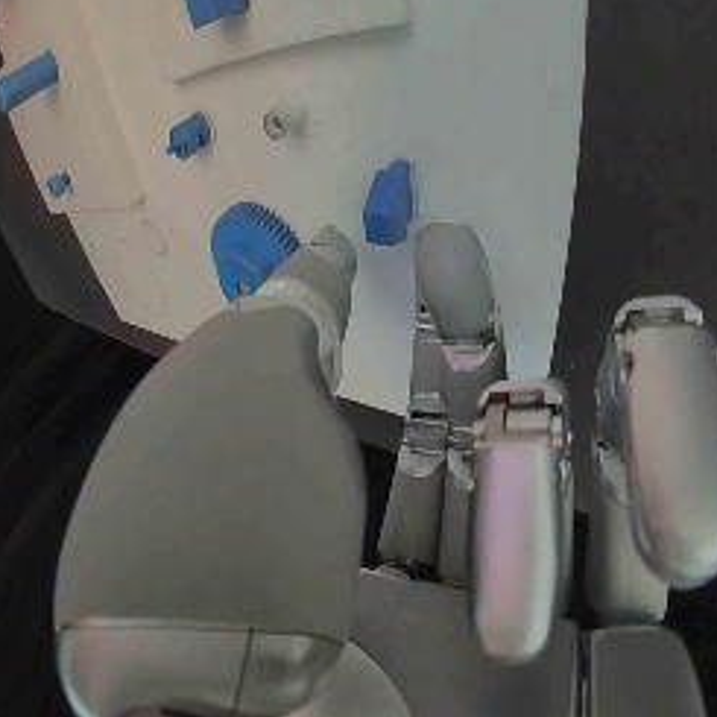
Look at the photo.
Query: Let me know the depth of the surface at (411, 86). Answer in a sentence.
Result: From the lens, the surface at (411, 86) is about 11.8 centimetres away.
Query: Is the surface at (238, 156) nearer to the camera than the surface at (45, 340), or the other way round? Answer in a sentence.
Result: Of the surface at (45, 340) and the surface at (238, 156), the lower depth value goes to the surface at (238, 156).
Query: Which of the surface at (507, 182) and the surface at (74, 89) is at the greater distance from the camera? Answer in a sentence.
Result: Seen from the camera, of the surface at (507, 182) and the surface at (74, 89) the further one is the surface at (74, 89).
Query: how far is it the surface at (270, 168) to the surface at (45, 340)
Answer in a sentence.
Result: Going straight from the surface at (270, 168) to the surface at (45, 340) covers 106.7 centimetres.
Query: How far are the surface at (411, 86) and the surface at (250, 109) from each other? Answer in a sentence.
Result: The Euclidean distance from the surface at (411, 86) to the surface at (250, 109) measures 7.1 centimetres.
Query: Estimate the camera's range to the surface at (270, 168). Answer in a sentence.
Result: The distance from the camera to the surface at (270, 168) is 16.3 centimetres.
